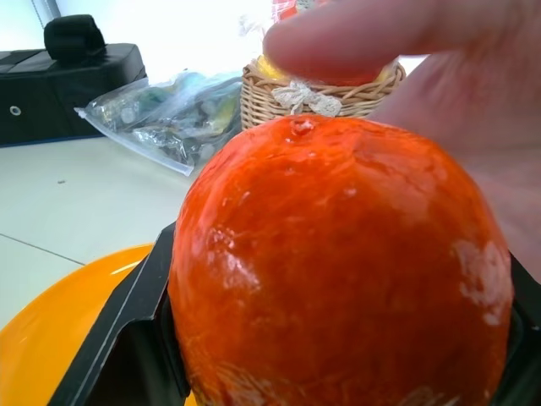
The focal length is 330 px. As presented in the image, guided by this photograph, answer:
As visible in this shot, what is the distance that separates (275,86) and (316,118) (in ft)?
0.949

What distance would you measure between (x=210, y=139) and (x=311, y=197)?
389mm

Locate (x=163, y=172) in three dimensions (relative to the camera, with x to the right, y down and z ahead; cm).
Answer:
(-13.2, -3.8, 42.9)

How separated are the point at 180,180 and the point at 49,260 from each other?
164mm

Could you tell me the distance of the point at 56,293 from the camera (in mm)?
249

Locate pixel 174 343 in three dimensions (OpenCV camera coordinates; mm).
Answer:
(-17, 26, 62)

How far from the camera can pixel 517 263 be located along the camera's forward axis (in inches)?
2.70

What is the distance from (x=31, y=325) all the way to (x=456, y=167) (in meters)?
0.284

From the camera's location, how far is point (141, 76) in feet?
1.854

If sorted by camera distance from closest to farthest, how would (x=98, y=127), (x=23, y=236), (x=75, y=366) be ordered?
1. (x=75, y=366)
2. (x=23, y=236)
3. (x=98, y=127)

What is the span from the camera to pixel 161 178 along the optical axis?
41.9 cm

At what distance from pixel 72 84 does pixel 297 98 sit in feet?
1.081

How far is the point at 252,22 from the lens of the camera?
1.116 ft

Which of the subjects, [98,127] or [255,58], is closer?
[255,58]

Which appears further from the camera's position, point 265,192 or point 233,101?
point 233,101

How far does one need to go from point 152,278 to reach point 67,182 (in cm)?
43.6

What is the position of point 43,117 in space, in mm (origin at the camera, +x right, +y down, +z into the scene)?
(-322, -123, 476)

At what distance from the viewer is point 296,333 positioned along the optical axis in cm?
5.2

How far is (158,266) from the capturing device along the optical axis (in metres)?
0.069

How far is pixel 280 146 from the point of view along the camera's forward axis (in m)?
0.060

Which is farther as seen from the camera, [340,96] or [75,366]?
[340,96]

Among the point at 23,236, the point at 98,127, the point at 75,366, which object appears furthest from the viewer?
the point at 98,127

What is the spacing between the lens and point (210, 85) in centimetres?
48.9
